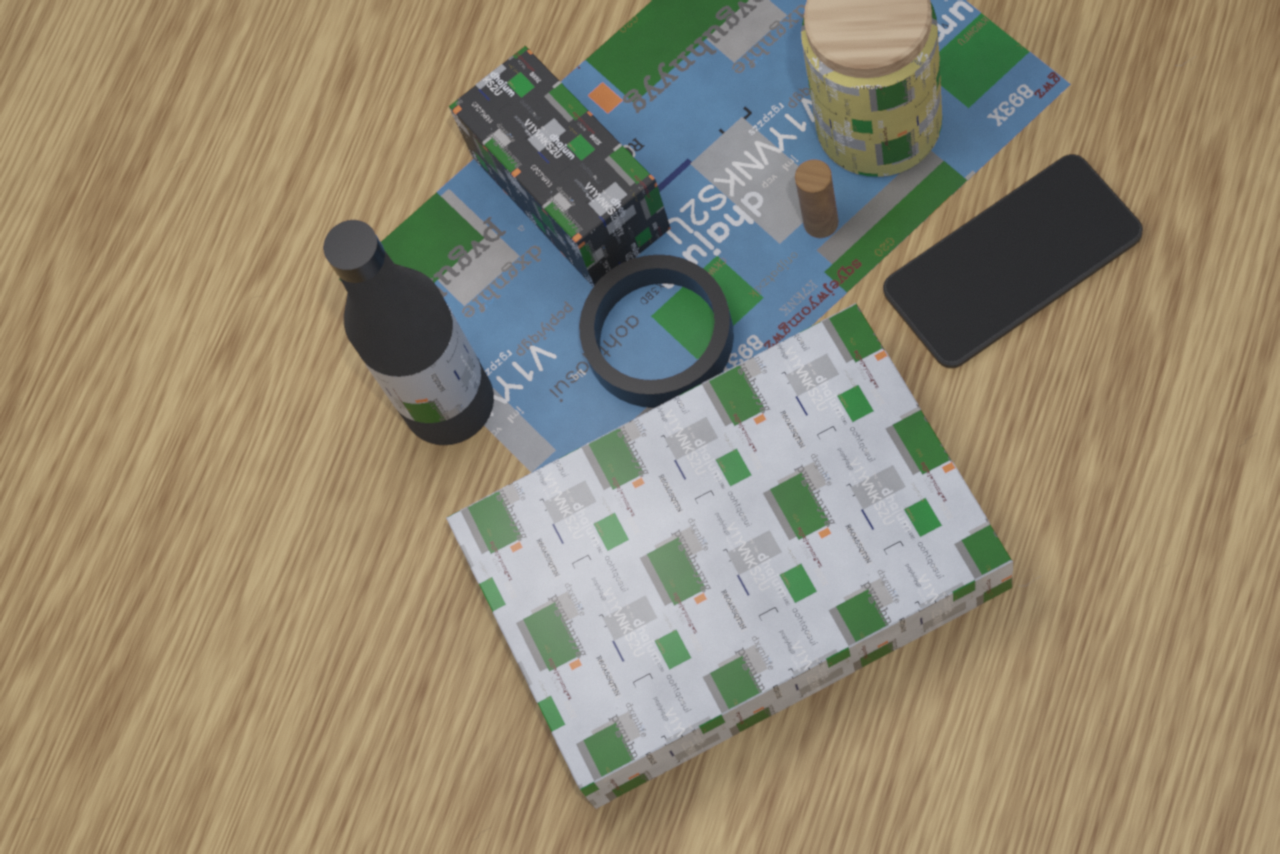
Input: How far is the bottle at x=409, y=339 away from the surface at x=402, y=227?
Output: Roughly 0.22 meters.
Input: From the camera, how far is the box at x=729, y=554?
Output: Roughly 1.29 meters.
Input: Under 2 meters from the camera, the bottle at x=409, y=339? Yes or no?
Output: Yes.
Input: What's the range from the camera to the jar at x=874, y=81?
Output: Roughly 1.31 meters.
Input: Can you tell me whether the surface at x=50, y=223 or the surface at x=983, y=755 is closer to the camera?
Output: The surface at x=983, y=755.
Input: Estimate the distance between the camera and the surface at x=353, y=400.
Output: Roughly 1.42 meters.
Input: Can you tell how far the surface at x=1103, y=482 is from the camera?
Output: Roughly 1.33 meters.
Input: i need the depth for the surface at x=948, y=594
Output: Roughly 1.26 meters.
